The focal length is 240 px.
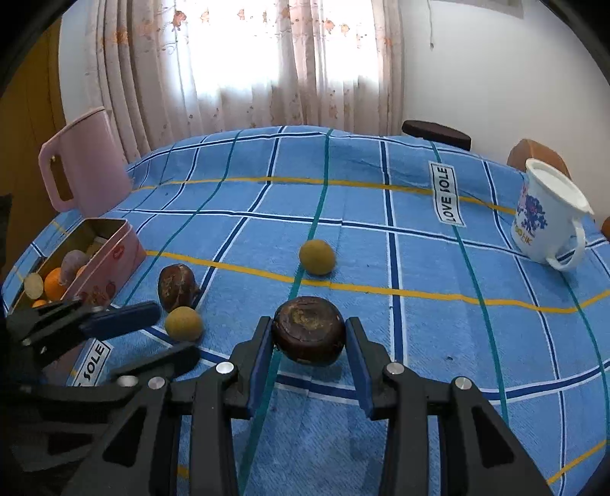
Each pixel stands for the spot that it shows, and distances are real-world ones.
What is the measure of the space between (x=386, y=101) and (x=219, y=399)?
7.399 ft

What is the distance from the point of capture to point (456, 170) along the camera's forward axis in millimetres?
241

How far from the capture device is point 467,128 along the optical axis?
59.83 inches

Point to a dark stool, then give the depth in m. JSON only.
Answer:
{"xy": [437, 134], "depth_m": 1.397}

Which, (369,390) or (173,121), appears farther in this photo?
(173,121)

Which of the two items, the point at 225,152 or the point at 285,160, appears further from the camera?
the point at 225,152

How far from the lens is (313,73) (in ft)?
3.568

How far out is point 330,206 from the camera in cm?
25.1

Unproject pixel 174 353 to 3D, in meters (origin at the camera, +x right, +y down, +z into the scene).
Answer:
(-0.066, 0.045, 0.096)

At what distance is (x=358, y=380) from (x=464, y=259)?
168 mm

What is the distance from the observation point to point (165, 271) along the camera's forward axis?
6.37 inches

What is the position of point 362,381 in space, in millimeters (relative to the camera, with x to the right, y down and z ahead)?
(20, 44, 77)

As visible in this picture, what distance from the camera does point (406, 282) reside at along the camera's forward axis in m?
0.169

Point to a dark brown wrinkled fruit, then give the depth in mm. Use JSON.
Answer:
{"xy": [308, 330], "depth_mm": 109}

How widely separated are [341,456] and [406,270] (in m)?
0.144

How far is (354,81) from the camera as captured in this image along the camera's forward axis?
4.479 feet

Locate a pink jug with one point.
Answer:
(86, 160)

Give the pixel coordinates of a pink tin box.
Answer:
[97, 263]

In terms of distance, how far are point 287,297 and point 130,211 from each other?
0.333m

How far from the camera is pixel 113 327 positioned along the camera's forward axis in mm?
106

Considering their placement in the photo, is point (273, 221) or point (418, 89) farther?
point (418, 89)
